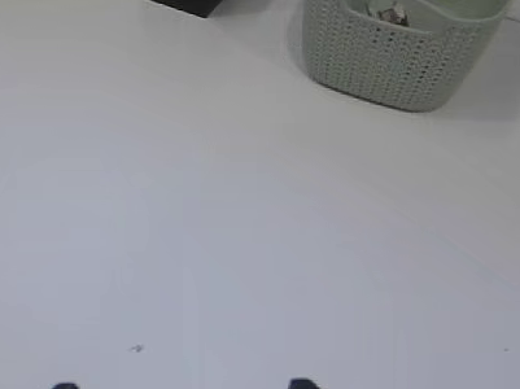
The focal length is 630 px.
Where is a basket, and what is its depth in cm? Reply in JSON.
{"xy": [409, 69], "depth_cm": 49.0}
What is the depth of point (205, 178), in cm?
46.8
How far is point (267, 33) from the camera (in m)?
0.589
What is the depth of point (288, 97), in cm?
53.1
